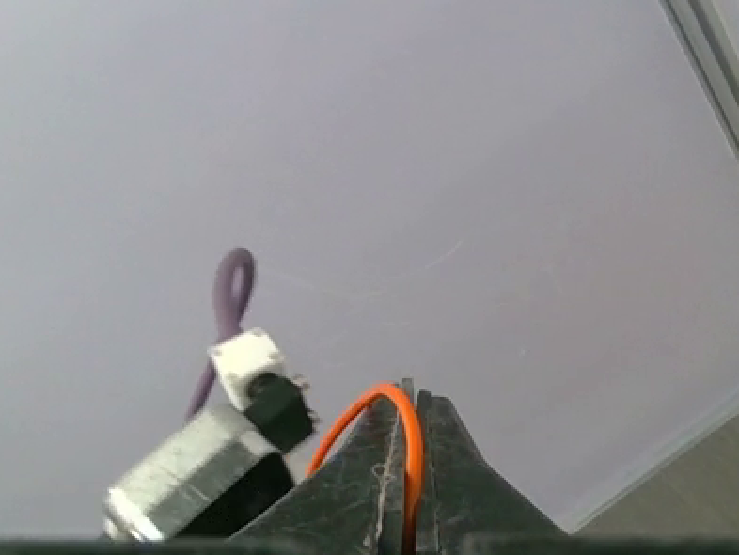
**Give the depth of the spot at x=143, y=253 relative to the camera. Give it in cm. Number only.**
74.3

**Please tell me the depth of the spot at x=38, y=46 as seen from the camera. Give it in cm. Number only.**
68.5

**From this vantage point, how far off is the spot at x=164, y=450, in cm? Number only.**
21.4

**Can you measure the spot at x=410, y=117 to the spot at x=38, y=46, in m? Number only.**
0.312

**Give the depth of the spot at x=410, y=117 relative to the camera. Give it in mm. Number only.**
740

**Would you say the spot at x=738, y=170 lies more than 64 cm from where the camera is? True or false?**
true

